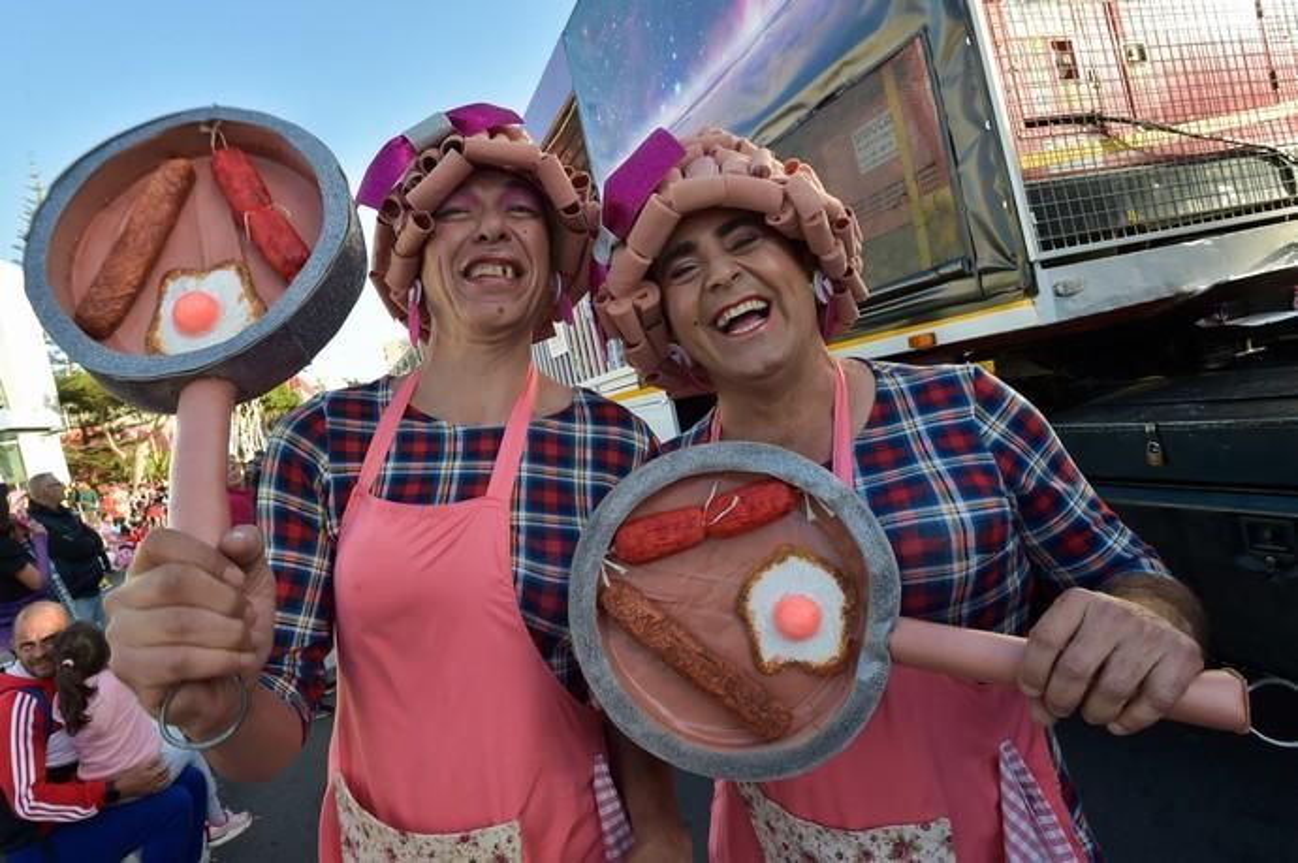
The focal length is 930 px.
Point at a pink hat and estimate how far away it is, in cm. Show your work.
Pixel: (696, 190)
Opposite edges: (593, 273), (838, 200)
Apparent span = √((838 - 593)² + (273 - 200)²) = 256 px
Real span ≈ 21.9 cm
Depth = focal length × real span / apparent span = 930 × 21.9 / 256 = 79.6 cm
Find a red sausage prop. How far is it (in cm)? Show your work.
Pixel: (258, 211)
Opposite edges: (219, 149), (296, 273)
Apparent span = √((296 - 219)² + (273 - 149)²) = 146 px
Real span ≈ 10.4 cm
Depth = focal length × real span / apparent span = 930 × 10.4 / 146 = 66.2 cm
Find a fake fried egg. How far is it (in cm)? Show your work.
Pixel: (798, 613)
Opposite edges: (781, 548), (817, 674)
Apparent span = √((817 - 781)² + (674 - 548)²) = 131 px
Real span ≈ 9.2 cm
Depth = focal length × real span / apparent span = 930 × 9.2 / 131 = 65.3 cm
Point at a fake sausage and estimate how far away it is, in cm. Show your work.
Pixel: (695, 660)
Opposite edges: (602, 587), (787, 732)
Apparent span = √((787 - 602)² + (732 - 587)²) = 235 px
Real span ≈ 16.4 cm
Depth = focal length × real span / apparent span = 930 × 16.4 / 235 = 64.9 cm
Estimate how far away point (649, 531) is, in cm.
66.0
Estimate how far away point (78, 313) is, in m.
0.636
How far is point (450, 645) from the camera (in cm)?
69.5
